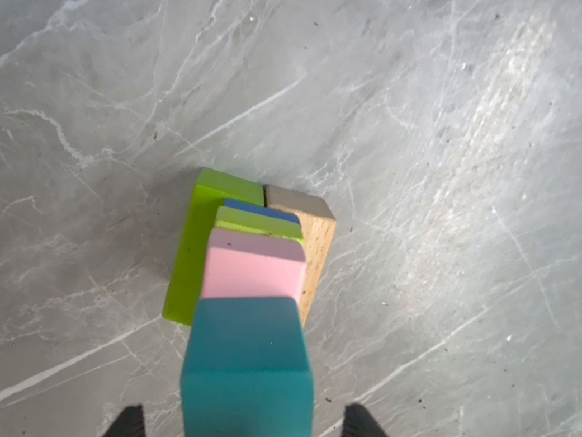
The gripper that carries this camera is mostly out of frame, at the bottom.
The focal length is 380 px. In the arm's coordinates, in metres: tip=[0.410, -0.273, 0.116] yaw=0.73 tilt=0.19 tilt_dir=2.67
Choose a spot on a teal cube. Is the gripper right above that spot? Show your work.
Teal cube: pixel (247, 389)
Going straight down, the gripper lands at: (240, 430)
Gap right in the picture ≈ 0.001 m
Gap up in the picture ≈ 0.016 m
Picture right, in the arm's axes = (cos(yaw), sin(yaw)) = (cos(0.73), sin(0.73)) = (0.745, 0.667)
Picture up, in the arm's axes = (-sin(yaw), cos(yaw)) = (-0.667, 0.745)
Move = gap right * picture right + gap up * picture up = 0.001 * (0.745, 0.667) + 0.016 * (-0.667, 0.745) = (-0.010, 0.013) m
Target = tip + move = (0.410, -0.273) + (-0.010, 0.013) = (0.400, -0.260) m
Length of the move = sqrt((-0.010)^2 + 0.013^2) = 0.016 m
Lined up (within 0.02 m)? 0.016 < 0.02, so yes
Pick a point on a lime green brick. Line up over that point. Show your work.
Lime green brick: pixel (185, 256)
Going straight down, the gripper lands at: (240, 430)
Gap right in the picture ≈ -0.028 m
Gap up in the picture ≈ 0.014 m
Picture right, in the arm's axes = (cos(yaw), sin(yaw)) = (cos(0.73), sin(0.73)) = (0.745, 0.667)
Picture up, in the arm's axes = (-sin(yaw), cos(yaw)) = (-0.667, 0.745)
Move = gap right * picture right + gap up * picture up = -0.028 * (0.745, 0.667) + 0.014 * (-0.667, 0.745) = (-0.030, -0.008) m
Target = tip + move = (0.410, -0.273) + (-0.030, -0.008) = (0.380, -0.281) m
Length of the move = sqrt((-0.030)^2 + (-0.008)^2) = 0.031 m
Lined up already (within 0.02 m)? 0.031 >= 0.02, so no
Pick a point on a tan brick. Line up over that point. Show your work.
Tan brick: pixel (320, 246)
Going straight down, the gripper lands at: (240, 430)
Gap right in the picture ≈ 0.028 m
Gap up in the picture ≈ 0.019 m
Picture right, in the arm's axes = (cos(yaw), sin(yaw)) = (cos(0.73), sin(0.73)) = (0.745, 0.667)
Picture up, in the arm's axes = (-sin(yaw), cos(yaw)) = (-0.667, 0.745)
Move = gap right * picture right + gap up * picture up = 0.028 * (0.745, 0.667) + 0.019 * (-0.667, 0.745) = (0.008, 0.033) m
Target = tip + move = (0.410, -0.273) + (0.008, 0.033) = (0.418, -0.240) m
Length of the move = sqrt(0.008^2 + 0.033^2) = 0.034 m
Lined up already (within 0.02 m)? 0.034 >= 0.02, so no
